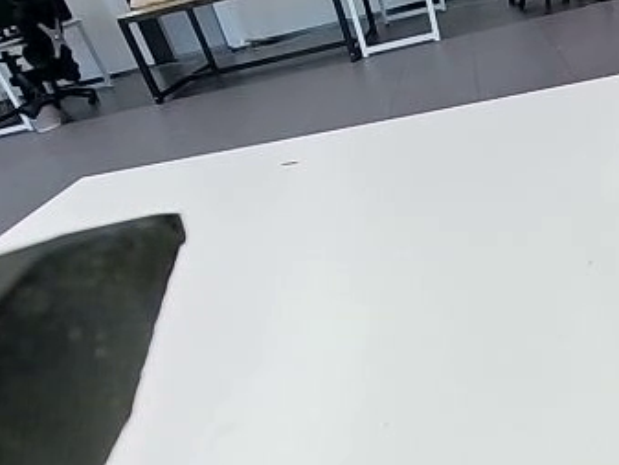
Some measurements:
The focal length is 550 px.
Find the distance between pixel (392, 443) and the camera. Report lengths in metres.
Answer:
0.229
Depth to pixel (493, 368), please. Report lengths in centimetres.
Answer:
24.3
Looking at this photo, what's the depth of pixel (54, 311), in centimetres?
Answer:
7.0
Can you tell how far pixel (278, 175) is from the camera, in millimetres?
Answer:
517
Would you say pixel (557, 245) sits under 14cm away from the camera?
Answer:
No
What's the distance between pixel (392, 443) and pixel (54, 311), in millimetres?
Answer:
187
